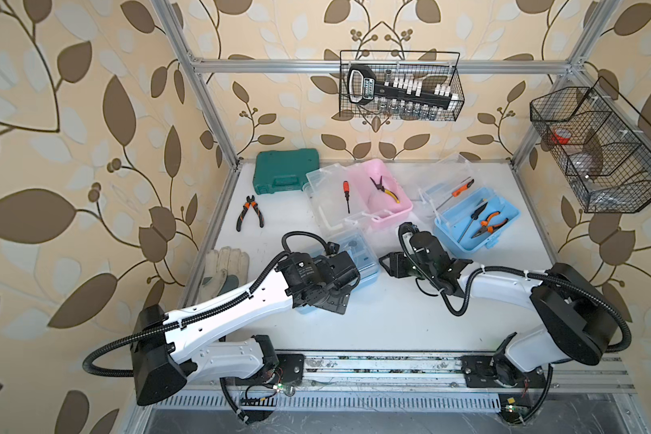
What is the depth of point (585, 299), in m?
0.479
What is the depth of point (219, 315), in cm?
43.7
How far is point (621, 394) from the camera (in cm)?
72.3
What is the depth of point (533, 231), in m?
1.029
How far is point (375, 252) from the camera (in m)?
0.839
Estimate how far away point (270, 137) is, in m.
1.171
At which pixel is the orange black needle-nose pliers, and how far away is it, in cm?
(484, 226), 101.3 cm
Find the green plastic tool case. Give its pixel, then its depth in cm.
(275, 170), 114.4 cm
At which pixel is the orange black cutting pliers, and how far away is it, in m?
(251, 201), 1.085 m
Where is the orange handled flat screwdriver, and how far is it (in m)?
(462, 189), 1.004 m
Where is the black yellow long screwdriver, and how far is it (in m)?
(474, 216), 1.041 m
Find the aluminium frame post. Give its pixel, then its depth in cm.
(182, 43), 87.5 cm
